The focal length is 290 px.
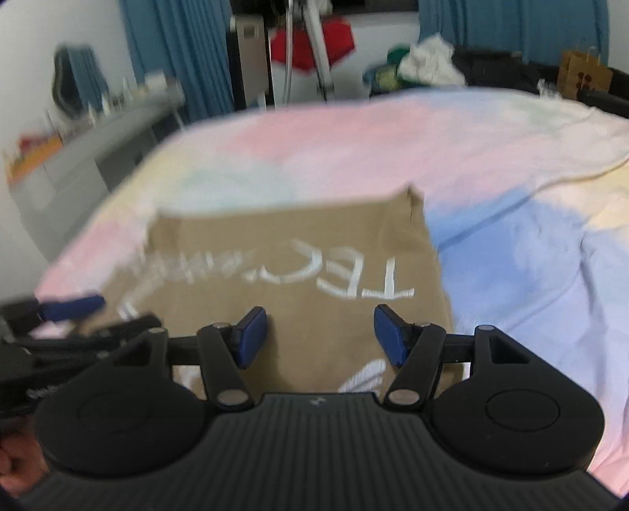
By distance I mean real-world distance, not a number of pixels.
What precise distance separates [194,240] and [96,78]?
1.80m

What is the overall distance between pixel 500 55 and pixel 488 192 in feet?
3.51

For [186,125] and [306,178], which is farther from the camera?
[186,125]

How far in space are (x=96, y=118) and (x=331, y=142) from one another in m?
1.40

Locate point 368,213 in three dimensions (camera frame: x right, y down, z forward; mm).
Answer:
(37, -24, 227)

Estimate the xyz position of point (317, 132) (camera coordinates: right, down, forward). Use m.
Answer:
(-0.005, -0.193, 0.481)

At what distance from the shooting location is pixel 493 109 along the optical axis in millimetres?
439

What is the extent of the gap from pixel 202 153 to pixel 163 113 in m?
1.28

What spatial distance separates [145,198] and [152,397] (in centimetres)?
44.9

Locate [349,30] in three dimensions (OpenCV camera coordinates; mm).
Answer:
(129, -954, 1044)

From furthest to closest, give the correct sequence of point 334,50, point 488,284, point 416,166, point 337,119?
point 334,50, point 337,119, point 416,166, point 488,284

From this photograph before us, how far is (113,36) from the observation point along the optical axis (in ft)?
3.80

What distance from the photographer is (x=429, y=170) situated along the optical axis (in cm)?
33.9

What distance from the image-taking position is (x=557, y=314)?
0.16 m

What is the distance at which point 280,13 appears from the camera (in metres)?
1.72

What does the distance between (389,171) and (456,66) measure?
3.232ft

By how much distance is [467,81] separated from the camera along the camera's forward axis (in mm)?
910

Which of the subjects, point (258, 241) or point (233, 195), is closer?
point (258, 241)

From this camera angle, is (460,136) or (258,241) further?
(460,136)

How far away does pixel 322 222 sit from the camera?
0.23 m

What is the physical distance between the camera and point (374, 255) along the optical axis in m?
0.20

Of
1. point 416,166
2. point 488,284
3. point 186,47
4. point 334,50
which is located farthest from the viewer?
point 186,47

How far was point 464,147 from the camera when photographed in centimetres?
36.5
